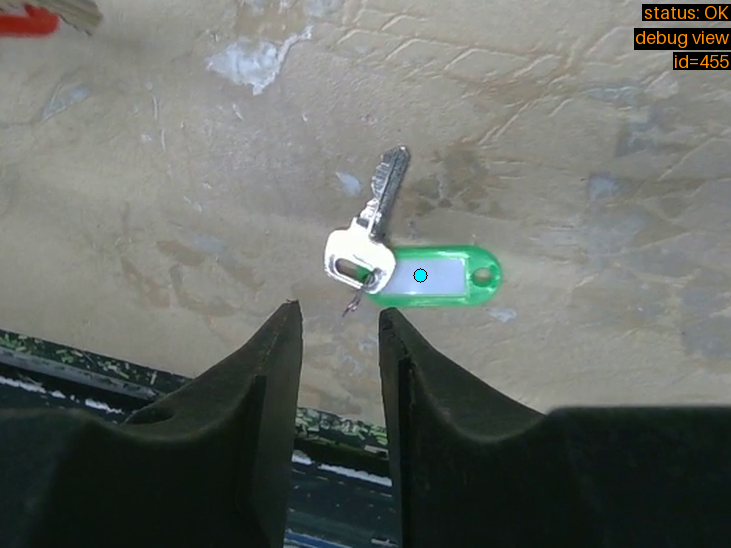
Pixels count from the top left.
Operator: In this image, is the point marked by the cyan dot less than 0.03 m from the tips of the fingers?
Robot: no
